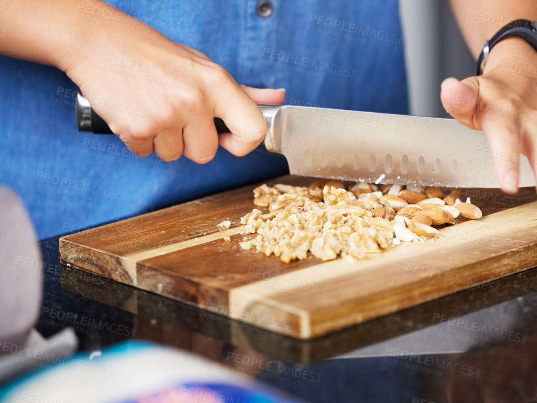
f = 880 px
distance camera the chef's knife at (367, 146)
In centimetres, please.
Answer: about 57.9 centimetres
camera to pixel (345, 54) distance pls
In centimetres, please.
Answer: about 70.4 centimetres
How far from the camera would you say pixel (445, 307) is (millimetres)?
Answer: about 450 millimetres
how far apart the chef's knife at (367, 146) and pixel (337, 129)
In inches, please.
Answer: about 0.9 inches
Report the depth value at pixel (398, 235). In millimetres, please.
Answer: about 507 millimetres
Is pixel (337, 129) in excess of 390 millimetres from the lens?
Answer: yes
